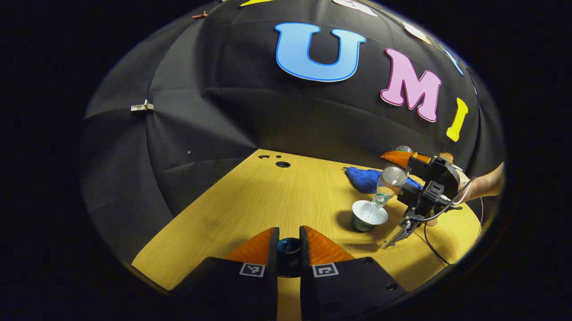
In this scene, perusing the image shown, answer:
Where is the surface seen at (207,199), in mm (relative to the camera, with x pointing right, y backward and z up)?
(-171, -271, -90)

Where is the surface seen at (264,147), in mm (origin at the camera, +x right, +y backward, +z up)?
(-94, -628, 81)

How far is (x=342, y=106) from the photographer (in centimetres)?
44.9

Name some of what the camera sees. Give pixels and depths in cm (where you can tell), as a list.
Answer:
- green teacup (368,216): 24.3 cm
- bottle (389,181)
- wooden table (277,196): 33.7 cm
- dark blue teacup lid (288,248)
- cable (431,249)
- blue cloth (366,179): 42.0 cm

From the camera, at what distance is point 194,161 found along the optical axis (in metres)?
0.532

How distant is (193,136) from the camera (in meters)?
0.499

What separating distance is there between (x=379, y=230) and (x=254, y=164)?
45.3 centimetres

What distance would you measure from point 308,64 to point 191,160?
0.627 metres

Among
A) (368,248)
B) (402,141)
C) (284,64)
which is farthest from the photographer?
(402,141)

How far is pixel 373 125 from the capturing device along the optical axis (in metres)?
0.465

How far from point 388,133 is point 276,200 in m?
0.523

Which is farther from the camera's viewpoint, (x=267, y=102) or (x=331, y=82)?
(x=267, y=102)

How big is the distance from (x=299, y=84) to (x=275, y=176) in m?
0.367

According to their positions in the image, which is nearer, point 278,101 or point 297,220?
point 297,220

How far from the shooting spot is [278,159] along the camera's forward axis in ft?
1.892

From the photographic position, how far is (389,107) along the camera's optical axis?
1.312ft

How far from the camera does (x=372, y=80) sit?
0.359m

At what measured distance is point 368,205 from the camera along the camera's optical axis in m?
0.265
